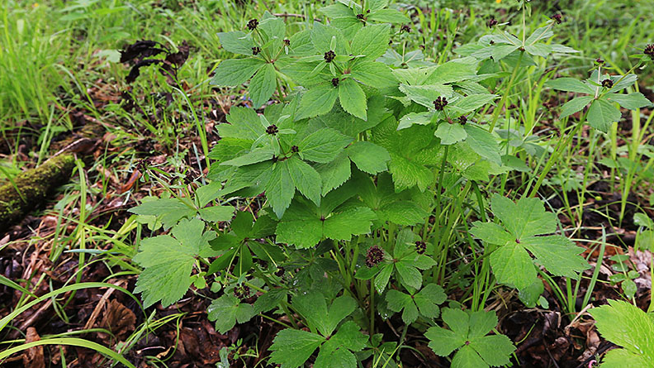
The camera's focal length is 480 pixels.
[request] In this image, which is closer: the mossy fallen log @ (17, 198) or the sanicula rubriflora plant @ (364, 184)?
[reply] the sanicula rubriflora plant
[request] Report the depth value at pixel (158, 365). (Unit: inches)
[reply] 24.7 inches
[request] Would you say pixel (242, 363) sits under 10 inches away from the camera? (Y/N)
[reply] N
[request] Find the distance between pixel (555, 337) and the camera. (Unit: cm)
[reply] 61.5 centimeters
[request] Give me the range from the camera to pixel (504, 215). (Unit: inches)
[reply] 20.1 inches
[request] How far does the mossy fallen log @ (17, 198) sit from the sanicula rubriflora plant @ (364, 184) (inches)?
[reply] 25.2 inches
